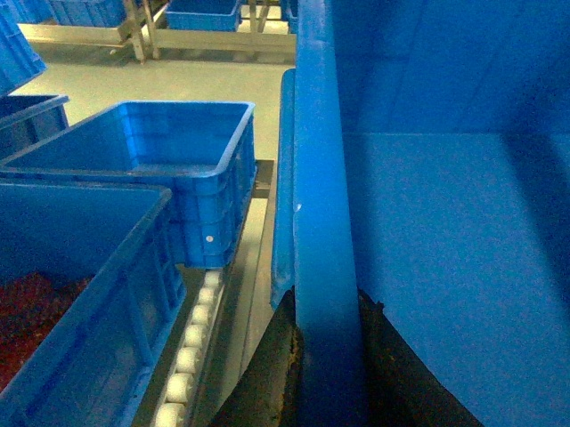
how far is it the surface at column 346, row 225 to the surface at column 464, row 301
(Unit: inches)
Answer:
Around 7.3 in
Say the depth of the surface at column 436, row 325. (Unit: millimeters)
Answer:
Around 232 mm
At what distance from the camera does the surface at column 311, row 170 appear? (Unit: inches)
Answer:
Around 4.1 in
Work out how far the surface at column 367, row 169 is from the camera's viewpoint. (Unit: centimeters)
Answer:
Around 30.4 cm
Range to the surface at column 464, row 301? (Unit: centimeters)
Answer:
Around 24.0 cm
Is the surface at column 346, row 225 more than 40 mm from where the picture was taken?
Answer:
Yes
